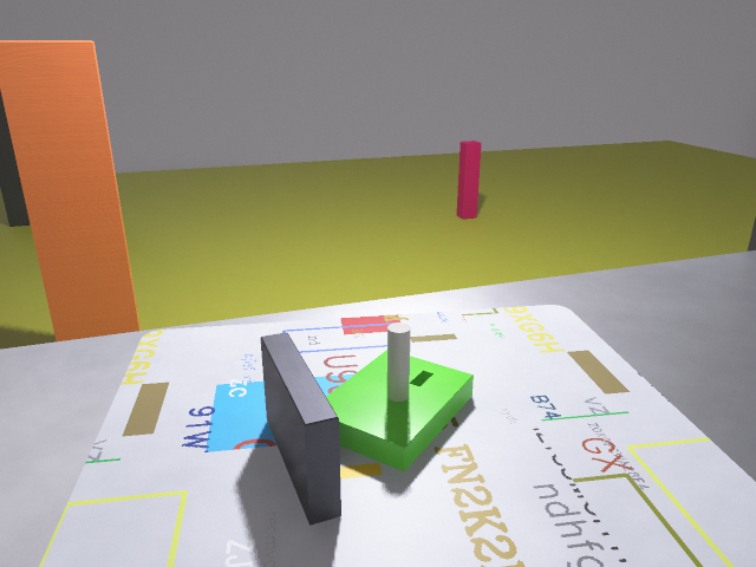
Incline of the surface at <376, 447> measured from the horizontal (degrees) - 90 degrees
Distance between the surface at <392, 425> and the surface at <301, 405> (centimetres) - 9 cm
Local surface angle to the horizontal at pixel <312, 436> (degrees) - 90 degrees
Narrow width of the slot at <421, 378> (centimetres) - 1 cm
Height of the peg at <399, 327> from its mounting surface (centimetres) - 5 cm
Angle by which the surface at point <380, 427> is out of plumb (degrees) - 90 degrees
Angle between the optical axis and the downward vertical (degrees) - 68 degrees
